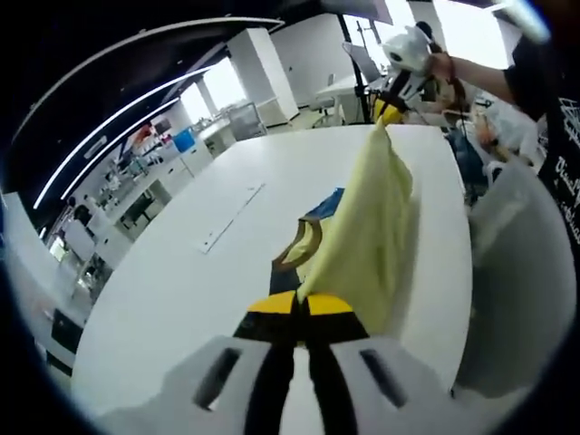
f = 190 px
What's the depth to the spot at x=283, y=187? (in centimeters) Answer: About 56.3 cm
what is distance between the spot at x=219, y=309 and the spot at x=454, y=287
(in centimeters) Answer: About 41.9 cm
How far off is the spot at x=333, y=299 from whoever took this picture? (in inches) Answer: About 4.1 in
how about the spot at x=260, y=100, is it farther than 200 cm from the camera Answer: Yes
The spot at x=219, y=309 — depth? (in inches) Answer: About 12.7 in
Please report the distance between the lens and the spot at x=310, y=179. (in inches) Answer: About 21.5 in
